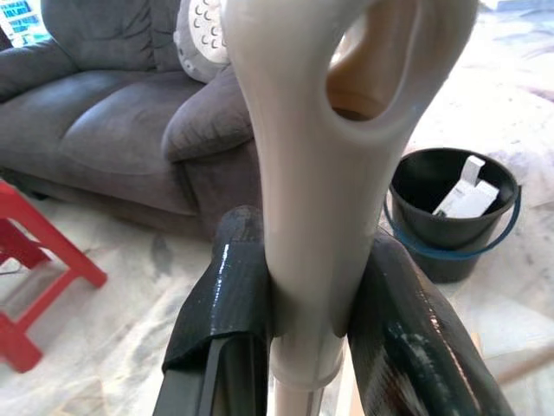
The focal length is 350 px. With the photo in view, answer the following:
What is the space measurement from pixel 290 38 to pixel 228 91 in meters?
0.759

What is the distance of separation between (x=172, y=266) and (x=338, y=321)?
113.6 cm

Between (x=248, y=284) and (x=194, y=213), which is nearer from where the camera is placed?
(x=248, y=284)

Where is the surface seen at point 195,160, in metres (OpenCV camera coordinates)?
(-0.203, -0.102, 0.836)

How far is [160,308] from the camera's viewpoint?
1022 millimetres

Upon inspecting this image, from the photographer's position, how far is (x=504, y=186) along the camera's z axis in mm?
835

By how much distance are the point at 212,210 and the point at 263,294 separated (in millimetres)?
889

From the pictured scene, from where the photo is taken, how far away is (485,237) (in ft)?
2.692

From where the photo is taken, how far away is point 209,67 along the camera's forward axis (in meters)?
1.044

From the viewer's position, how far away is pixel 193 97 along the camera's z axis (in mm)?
828

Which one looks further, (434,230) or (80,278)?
(80,278)

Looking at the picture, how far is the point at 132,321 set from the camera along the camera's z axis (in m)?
1.002

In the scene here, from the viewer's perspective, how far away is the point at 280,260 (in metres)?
0.067

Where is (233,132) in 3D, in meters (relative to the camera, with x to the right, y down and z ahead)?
(-0.097, -0.147, 0.723)

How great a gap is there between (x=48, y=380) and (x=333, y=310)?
1130 millimetres

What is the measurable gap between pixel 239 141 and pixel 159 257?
62.6cm

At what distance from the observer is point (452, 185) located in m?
0.961

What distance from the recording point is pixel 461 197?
0.913 meters

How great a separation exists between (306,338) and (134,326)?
1.050m

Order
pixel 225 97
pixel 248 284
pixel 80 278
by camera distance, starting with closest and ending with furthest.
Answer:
pixel 248 284 < pixel 225 97 < pixel 80 278

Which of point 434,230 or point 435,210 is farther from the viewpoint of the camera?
point 435,210

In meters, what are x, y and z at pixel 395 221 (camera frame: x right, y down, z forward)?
(0.297, 0.046, 0.906)

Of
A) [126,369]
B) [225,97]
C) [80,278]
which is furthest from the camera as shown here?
[80,278]
